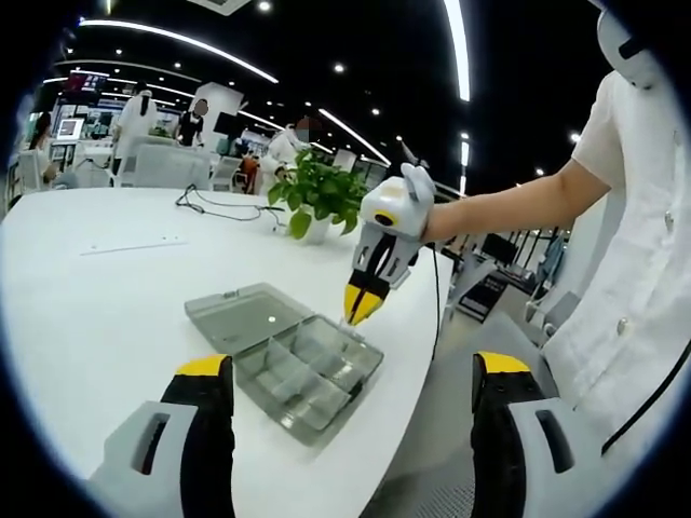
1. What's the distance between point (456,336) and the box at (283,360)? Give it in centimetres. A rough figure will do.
about 238 centimetres
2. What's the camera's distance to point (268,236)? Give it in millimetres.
about 696 millimetres
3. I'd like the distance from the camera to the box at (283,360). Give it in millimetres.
about 230 millimetres
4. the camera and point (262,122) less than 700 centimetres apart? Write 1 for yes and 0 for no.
1
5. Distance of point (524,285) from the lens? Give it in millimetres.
about 2426 millimetres
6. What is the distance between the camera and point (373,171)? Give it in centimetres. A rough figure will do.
about 538 centimetres
